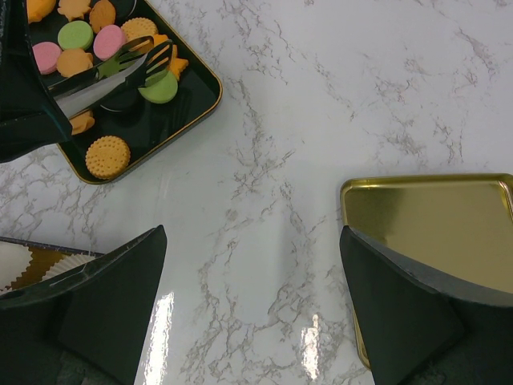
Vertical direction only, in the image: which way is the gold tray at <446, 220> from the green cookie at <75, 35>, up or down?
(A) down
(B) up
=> A
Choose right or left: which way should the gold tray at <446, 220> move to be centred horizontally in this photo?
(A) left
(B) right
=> A
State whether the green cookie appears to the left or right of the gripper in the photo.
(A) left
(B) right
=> A
